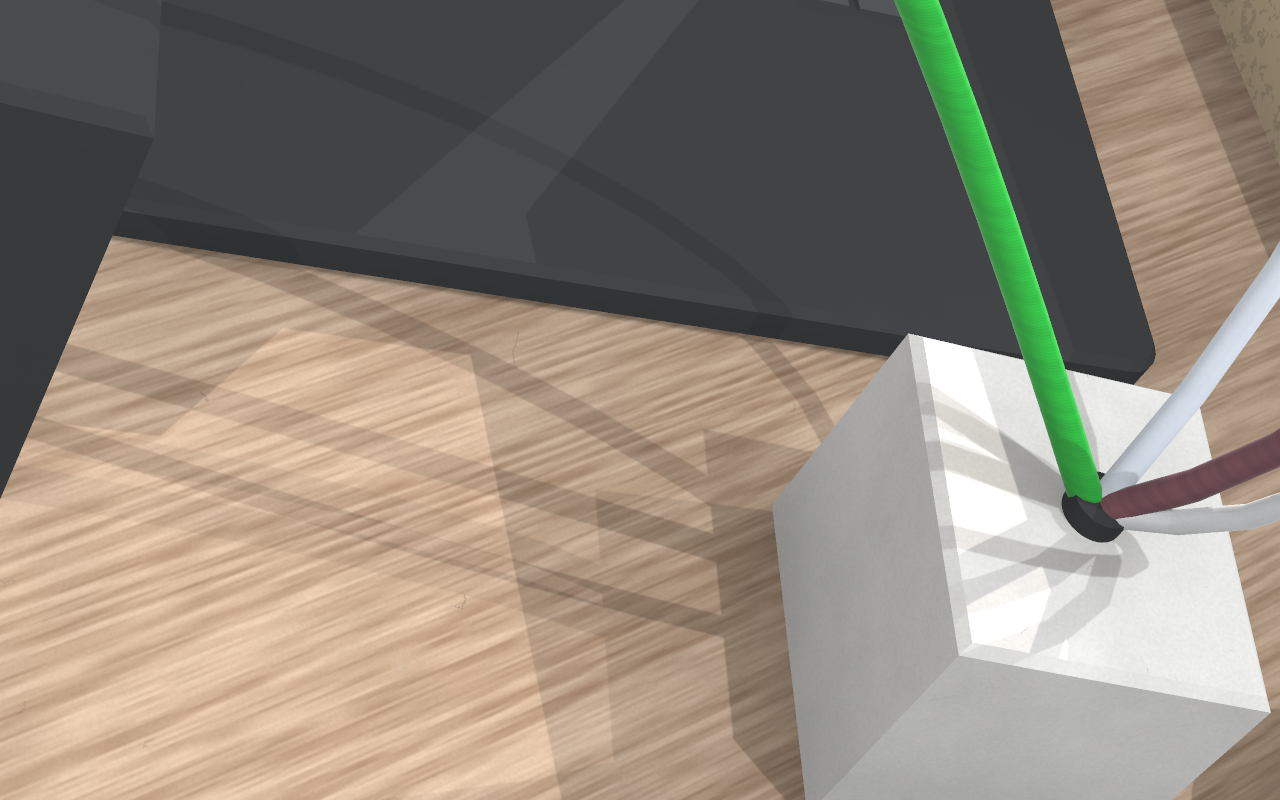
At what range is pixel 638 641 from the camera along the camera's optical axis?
0.56 meters

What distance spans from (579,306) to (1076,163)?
0.15m

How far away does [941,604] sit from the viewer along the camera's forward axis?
512 mm

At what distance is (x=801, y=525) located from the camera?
1.889 feet

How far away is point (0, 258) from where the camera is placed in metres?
0.41

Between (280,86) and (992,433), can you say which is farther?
(280,86)

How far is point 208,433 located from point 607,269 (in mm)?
101

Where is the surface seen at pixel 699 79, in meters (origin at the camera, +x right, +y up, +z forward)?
(0.014, 0.075, 0.647)

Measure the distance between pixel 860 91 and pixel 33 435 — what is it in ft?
0.77

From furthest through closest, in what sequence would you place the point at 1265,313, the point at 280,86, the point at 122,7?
the point at 280,86
the point at 1265,313
the point at 122,7

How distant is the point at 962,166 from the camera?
0.48 m

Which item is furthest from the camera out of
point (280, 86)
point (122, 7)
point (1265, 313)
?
point (280, 86)

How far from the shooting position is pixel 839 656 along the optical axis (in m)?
0.55

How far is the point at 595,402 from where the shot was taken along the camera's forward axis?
1.938 feet

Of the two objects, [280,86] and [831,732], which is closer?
[831,732]

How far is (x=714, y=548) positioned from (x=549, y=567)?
1.57 inches

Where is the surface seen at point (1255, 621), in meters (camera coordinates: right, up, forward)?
(0.141, -0.051, 0.634)

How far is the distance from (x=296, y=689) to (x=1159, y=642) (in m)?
0.16

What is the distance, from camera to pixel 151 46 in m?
0.40

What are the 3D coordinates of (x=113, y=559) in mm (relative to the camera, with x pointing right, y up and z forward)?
(-98, -30, 518)

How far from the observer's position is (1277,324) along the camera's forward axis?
27.61 inches

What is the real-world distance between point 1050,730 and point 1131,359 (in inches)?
5.88

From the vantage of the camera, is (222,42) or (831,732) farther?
(222,42)
